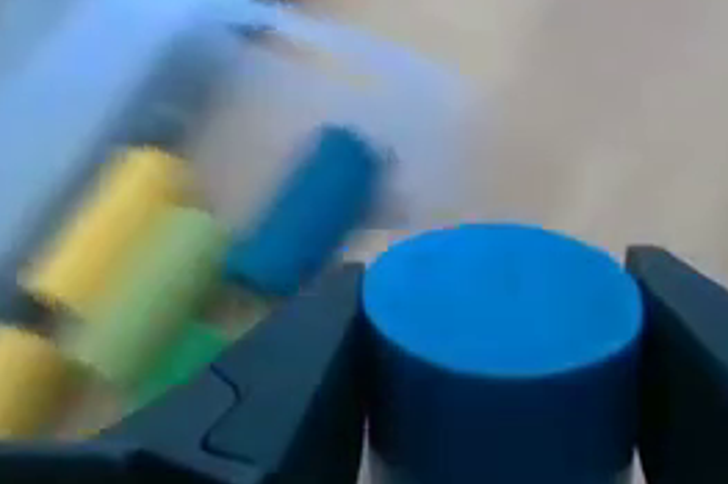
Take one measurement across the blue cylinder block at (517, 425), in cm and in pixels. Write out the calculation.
True size ≈ 2.6 cm
Edges: (372, 425), (635, 425)
Size in the image = 635 − 372 = 263 px
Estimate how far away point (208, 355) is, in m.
0.275
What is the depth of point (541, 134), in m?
0.325
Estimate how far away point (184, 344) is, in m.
0.280
